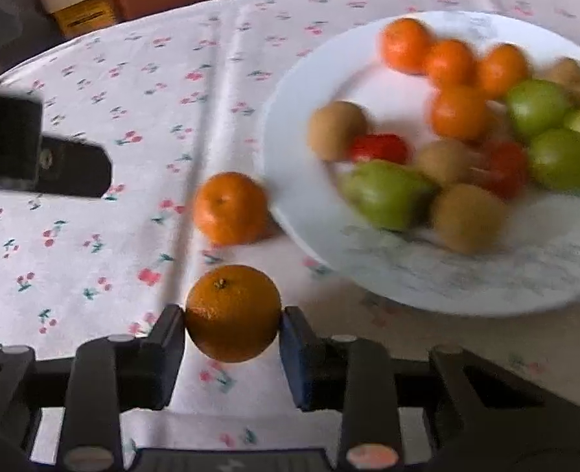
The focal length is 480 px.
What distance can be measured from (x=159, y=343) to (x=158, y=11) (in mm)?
355

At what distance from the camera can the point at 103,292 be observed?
0.694 ft

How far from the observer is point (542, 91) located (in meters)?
0.193

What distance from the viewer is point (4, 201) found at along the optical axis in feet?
0.874

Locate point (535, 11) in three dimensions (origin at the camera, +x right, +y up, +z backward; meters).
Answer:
(0.177, 0.151, -0.281)

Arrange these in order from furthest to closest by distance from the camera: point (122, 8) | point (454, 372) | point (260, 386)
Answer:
1. point (122, 8)
2. point (260, 386)
3. point (454, 372)

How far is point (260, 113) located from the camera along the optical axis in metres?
0.264

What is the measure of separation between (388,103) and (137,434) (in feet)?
0.647

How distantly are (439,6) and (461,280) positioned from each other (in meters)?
0.224

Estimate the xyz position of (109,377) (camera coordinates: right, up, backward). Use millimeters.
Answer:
(-31, -25, -78)

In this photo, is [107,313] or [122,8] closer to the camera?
[107,313]

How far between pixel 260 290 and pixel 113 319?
0.339 ft

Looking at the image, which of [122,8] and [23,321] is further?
[122,8]

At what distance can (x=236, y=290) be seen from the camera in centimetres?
12.6

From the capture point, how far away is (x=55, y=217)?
249 millimetres

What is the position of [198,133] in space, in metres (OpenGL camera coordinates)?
(-0.052, 0.058, -0.267)

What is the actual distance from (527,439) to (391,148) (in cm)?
15.8

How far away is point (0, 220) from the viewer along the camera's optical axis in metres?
0.256

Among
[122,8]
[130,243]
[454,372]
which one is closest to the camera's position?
[454,372]

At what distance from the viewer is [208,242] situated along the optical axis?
0.218 metres

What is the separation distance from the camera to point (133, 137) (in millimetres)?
280

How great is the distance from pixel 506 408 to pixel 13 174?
0.106 metres

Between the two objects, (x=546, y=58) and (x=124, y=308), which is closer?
(x=124, y=308)
